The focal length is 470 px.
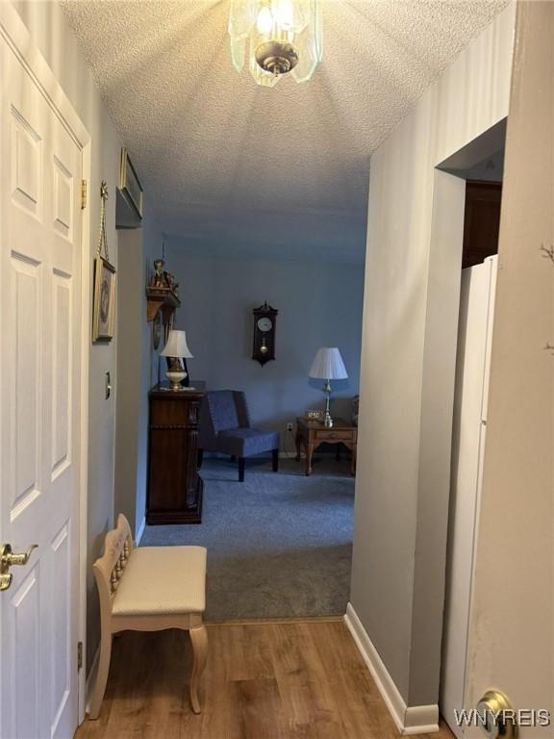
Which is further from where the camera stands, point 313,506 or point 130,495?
point 313,506

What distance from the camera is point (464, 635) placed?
1.71 m

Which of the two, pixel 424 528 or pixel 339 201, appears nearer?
pixel 424 528

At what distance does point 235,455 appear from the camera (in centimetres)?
474

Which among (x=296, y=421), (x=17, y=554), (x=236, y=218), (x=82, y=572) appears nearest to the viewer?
(x=17, y=554)

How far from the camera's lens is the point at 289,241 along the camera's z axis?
461cm

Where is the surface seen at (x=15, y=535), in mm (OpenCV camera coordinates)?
(-619, 393, 1105)

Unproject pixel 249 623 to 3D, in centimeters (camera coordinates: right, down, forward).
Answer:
(-14, 132, 243)

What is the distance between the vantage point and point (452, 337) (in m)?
1.75

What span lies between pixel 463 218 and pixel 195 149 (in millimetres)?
1390

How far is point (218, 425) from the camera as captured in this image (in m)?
5.04

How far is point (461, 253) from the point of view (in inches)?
68.1

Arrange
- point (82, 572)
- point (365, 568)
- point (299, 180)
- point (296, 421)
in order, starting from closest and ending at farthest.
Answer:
1. point (82, 572)
2. point (365, 568)
3. point (299, 180)
4. point (296, 421)

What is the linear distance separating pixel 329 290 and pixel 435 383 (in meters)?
4.26

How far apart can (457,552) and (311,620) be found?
1049mm

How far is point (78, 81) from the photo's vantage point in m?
1.54

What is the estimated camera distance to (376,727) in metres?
1.79

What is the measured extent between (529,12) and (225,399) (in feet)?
16.0

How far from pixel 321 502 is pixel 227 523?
0.99m

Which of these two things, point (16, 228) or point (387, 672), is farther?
point (387, 672)

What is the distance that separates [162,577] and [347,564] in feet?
5.05

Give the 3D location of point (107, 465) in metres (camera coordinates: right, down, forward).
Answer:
(-0.79, 0.44, 2.16)

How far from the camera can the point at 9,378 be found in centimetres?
107
